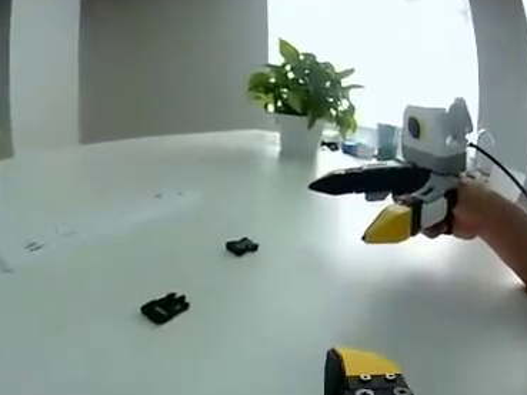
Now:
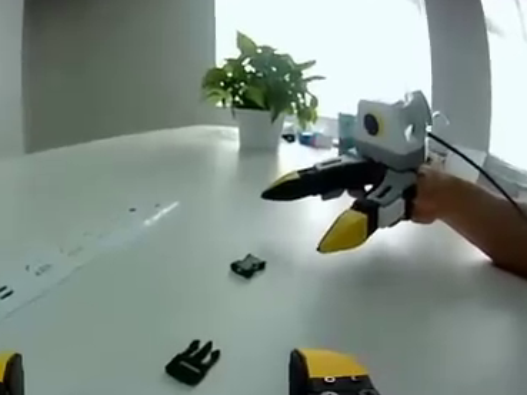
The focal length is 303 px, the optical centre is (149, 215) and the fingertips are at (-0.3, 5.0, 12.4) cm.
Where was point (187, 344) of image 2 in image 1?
[164, 295]
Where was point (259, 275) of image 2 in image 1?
[250, 256]
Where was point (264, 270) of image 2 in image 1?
[257, 252]
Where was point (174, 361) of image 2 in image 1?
[149, 305]
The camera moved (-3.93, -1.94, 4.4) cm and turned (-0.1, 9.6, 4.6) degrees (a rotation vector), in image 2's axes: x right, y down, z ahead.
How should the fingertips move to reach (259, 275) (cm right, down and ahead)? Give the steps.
Same point in image 1: (250, 256)
Lens distortion: small
With the camera's turn undone = (250, 256) rotated by (0.1, -9.6, -4.6) degrees = (199, 248)
Parallax in x = 199 - 259 = -60 px
Pixels from centre = 199 - 149 = 50 px
Depth = (focal length * move right - pixels from centre * move ahead) / parallax = (303 * (-3.93) - 50 * 4.4) / (-60) = (-1190.79 - 220) / (-60) = -1410.79 / (-60) = 23.5 cm
Right of the camera ~ 9.0 cm
Down from the camera ~ 5.0 cm
From the fingertips = (right, down, depth) - fingertips = (9.0, 5.0, 23.5) - (-0.3, 5.0, 12.4) = (9.3, 0.0, 11.1) cm
Is that point where the fingertips would close? no
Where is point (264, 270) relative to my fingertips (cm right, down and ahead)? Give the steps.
Same point in image 1: (257, 252)
Lens distortion: small
With the camera's turn undone = (257, 252) rotated by (0.1, -9.6, -4.6) degrees = (205, 243)
Parallax in x = 205 - 264 = -59 px
Pixels from centre = 205 - 149 = 56 px
Depth = (focal length * move right - pixels from centre * move ahead) / parallax = (303 * (-3.93) - 56 * 4.4) / (-59) = (-1190.79 - 246.4) / (-59) = -1437.19 / (-59) = 24.4 cm
Right of the camera ~ 9.9 cm
Down from the camera ~ 4.7 cm
From the fingertips = (right, down, depth) - fingertips = (9.9, 4.7, 24.4) - (-0.3, 5.0, 12.4) = (10.2, -0.3, 12.0) cm
Is that point where the fingertips would close? no
